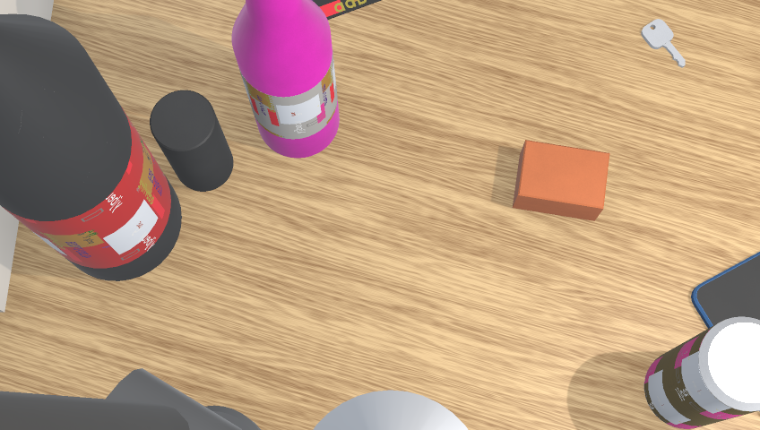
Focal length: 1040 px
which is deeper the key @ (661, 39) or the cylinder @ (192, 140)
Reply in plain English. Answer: I'd go with the key.
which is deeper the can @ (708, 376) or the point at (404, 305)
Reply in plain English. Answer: I'd go with the point at (404, 305).
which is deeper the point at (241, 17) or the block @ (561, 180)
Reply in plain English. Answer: I'd go with the block @ (561, 180).
